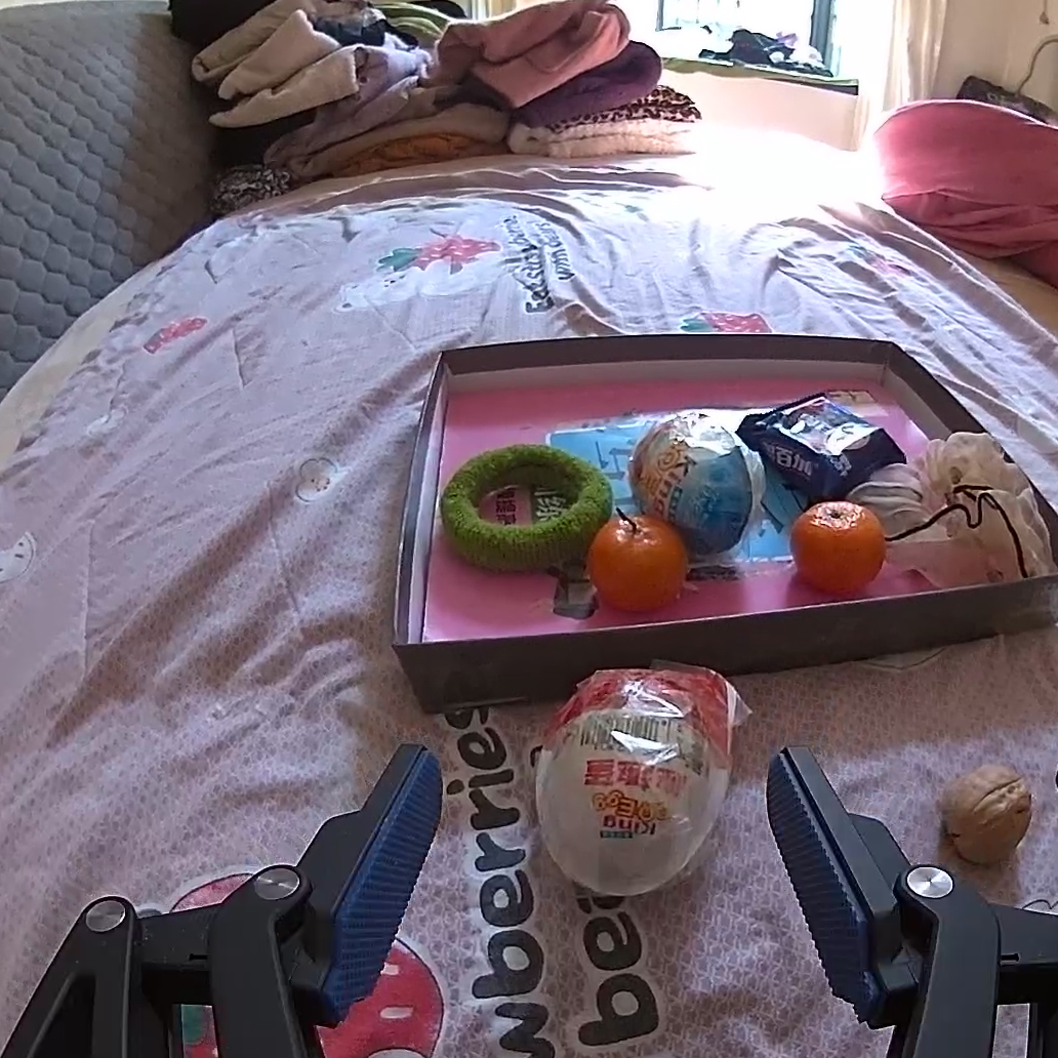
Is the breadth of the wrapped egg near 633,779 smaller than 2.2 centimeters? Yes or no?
no

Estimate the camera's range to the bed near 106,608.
9.4 inches

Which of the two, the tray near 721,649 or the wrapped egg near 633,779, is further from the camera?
the tray

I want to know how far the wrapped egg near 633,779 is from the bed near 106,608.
10.7 inches

